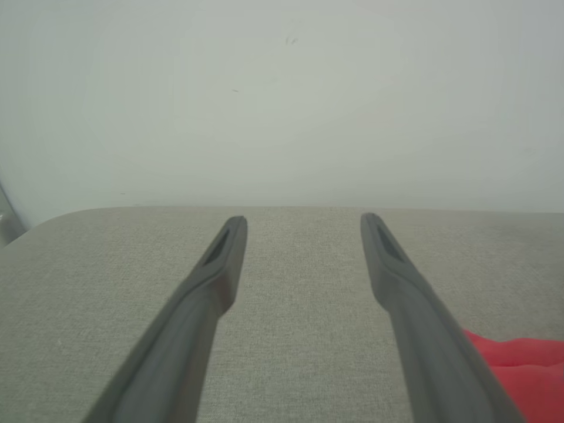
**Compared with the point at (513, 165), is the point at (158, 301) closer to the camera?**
Yes

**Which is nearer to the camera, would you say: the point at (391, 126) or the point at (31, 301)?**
The point at (31, 301)

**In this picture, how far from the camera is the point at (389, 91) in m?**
0.536 metres

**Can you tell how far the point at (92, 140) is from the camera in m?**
0.634 metres

